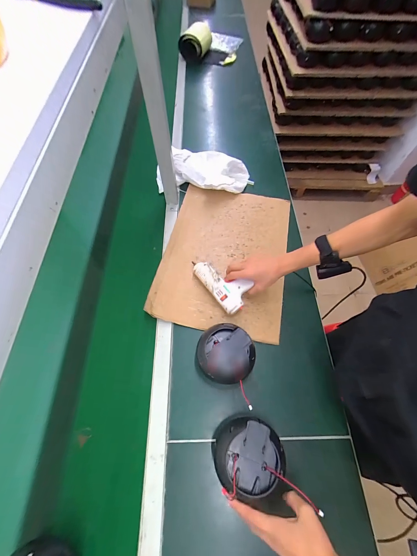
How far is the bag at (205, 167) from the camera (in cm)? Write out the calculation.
Endpoints: (156, 170), (248, 171)
Physical size ≈ 32.3 cm
Apparent size = √((248 - 156)² + (171 - 170)²) = 92 px
Focal length ≈ 230 px
Depth = focal length · physical size / apparent size = 230 · 32.3 / 92 = 80.7 cm
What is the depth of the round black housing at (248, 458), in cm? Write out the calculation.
Endpoints: (246, 414), (246, 503)
Physical size ≈ 17.5 cm
Apparent size = 503 - 414 = 89 px
Depth = focal length · physical size / apparent size = 230 · 17.5 / 89 = 45.2 cm
